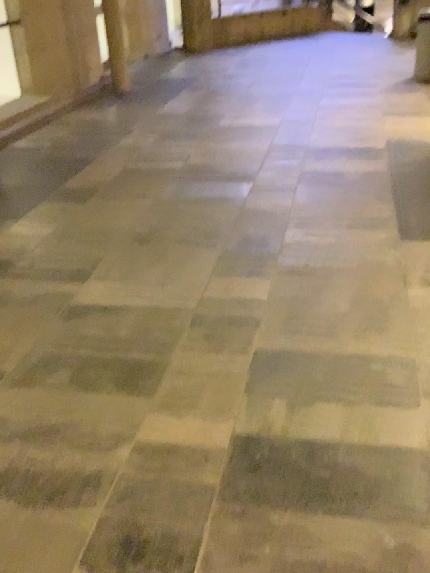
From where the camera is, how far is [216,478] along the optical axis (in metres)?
1.88

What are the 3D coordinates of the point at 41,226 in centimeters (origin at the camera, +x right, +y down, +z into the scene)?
(-104, -36, 384)

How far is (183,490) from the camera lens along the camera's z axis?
6.04ft

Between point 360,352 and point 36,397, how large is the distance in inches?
47.8

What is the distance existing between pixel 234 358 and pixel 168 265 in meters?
0.93

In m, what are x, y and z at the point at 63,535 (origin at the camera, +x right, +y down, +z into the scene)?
(-0.41, 0.67, 1.71)

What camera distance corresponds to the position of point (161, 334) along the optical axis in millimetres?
2639

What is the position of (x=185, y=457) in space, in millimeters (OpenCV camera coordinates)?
(-89, 526, 1973)

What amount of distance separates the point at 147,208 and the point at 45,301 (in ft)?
4.21

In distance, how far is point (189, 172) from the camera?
15.4ft

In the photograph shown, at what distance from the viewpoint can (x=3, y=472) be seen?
6.38ft

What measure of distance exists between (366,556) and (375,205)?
264cm

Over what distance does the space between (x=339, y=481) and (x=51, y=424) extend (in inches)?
37.9

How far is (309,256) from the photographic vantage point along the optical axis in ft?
10.7

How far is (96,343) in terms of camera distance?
8.53ft

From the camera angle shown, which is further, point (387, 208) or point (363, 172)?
point (363, 172)

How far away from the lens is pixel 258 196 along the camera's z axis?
414 cm

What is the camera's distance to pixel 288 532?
168 centimetres

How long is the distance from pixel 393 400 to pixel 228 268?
122 cm
